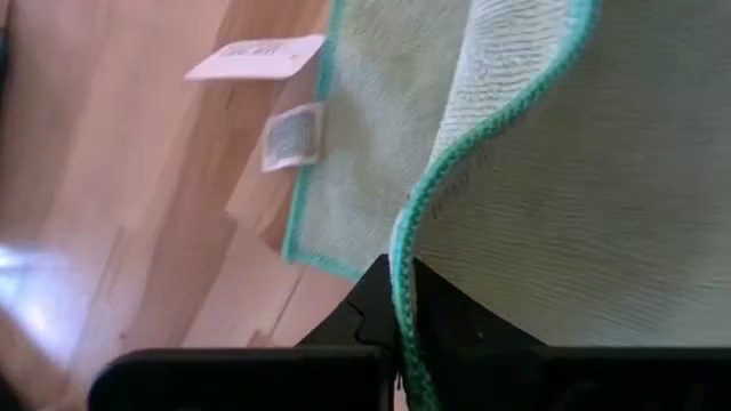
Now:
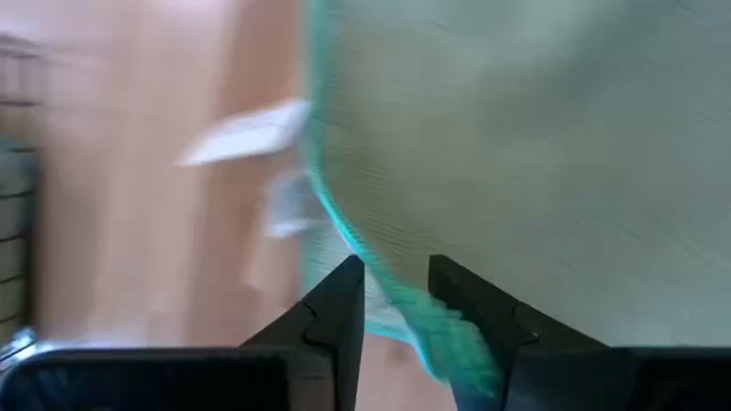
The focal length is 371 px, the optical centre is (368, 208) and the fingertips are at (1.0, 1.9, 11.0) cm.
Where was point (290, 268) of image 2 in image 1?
[276, 204]
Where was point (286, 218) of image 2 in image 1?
[282, 151]
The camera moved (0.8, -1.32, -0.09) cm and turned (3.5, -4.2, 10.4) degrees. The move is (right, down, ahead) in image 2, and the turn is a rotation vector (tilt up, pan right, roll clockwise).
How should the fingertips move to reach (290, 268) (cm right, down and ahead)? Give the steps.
Same point in image 1: (276, 204)
Lens distortion: small
Without the rotation = (276, 204) rotated by (-3.5, 4.2, -10.4) degrees = (307, 240)
Shift in y = 240 - 268 = -28 px
Pixels from centre = 240 - 208 = 32 px
Depth = (focal length * move down - pixels from centre * move ahead) / shift = (371 * (-1.32) - 32 * (-0.09)) / (-28) = (-489.72 - (-2.88)) / (-28) = -486.84 / (-28) = 17.4 cm
Right of the camera = (x - centre x) * depth / focal length = (290 - 368) * 17.4 / 371 = -3.7 cm
Down from the camera = (y - centre y) * depth / focal length = (268 - 208) * 17.4 / 371 = 2.8 cm
Offset = (right, down, depth) - fingertips = (-3.7, 2.8, 17.4) - (1.0, 1.9, 11.0) = (-4.7, 0.9, 6.4) cm
If I closed now, would that point be between the fingertips? no
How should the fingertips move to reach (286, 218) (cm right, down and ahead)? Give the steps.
Same point in image 1: (282, 151)
Lens distortion: small
Without the rotation = (282, 151) rotated by (-3.5, 4.2, -10.4) degrees = (304, 188)
Shift in y = 188 - 218 = -30 px
Pixels from centre = 188 - 208 = -20 px
Depth = (focal length * move down - pixels from centre * move ahead) / shift = (371 * (-1.32) - (-20) * (-0.09)) / (-30) = (-489.72 - 1.8) / (-30) = -491.52 / (-30) = 16.4 cm
Right of the camera = (x - centre x) * depth / focal length = (286 - 368) * 16.4 / 371 = -3.6 cm
Down from the camera = (y - centre y) * depth / focal length = (218 - 208) * 16.4 / 371 = 0.4 cm
Offset = (right, down, depth) - fingertips = (-3.6, 0.4, 16.4) - (1.0, 1.9, 11.0) = (-4.6, -1.5, 5.4) cm
If I closed now, would that point be between the fingertips? no
